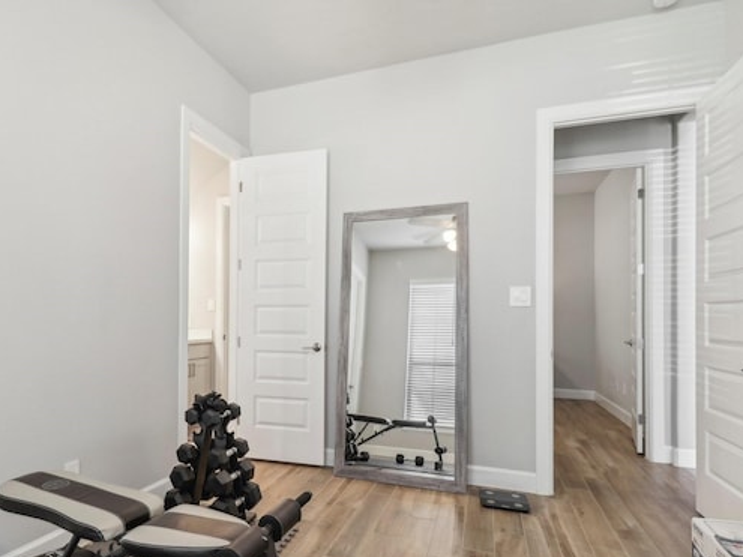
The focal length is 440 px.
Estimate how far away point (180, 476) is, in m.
2.31
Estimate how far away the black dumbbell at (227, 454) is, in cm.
231.2
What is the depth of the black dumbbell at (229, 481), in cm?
226.6
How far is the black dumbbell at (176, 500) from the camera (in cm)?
233.0
